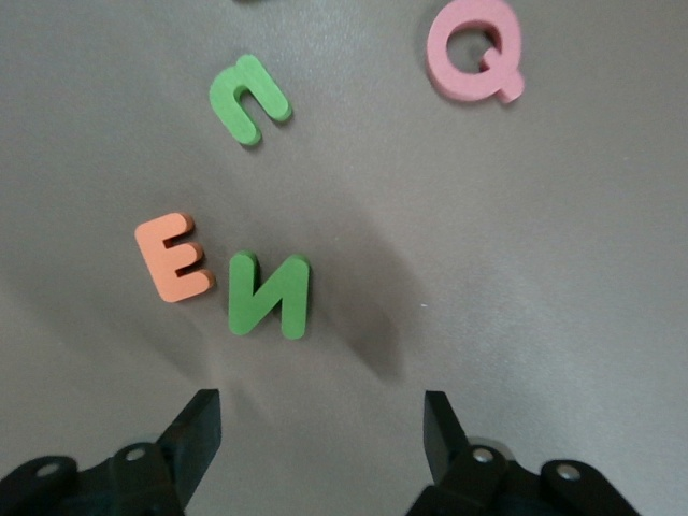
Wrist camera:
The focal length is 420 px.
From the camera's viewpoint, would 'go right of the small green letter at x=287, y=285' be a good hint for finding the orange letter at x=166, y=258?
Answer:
no
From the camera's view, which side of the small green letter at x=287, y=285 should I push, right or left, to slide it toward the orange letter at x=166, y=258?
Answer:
right
